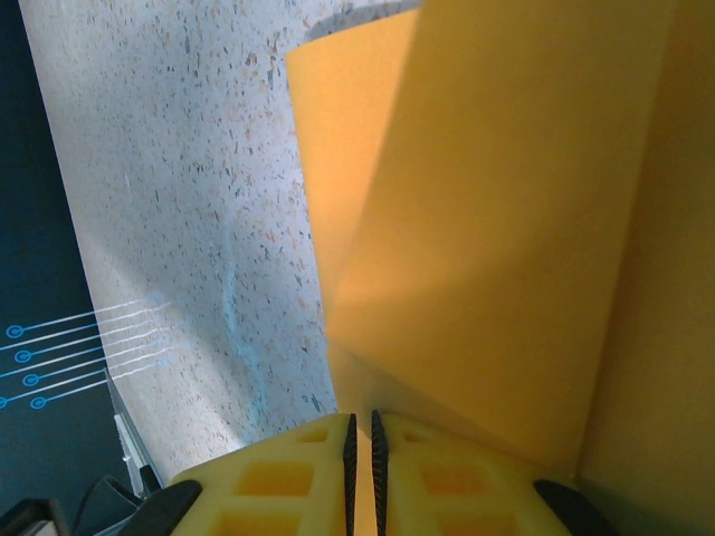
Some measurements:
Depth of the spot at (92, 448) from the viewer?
The depth is 0.661 metres.
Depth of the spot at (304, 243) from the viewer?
The depth is 0.110 metres.
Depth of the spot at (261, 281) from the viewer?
The depth is 0.134 metres.
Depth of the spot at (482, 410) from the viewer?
The depth is 0.072 metres.
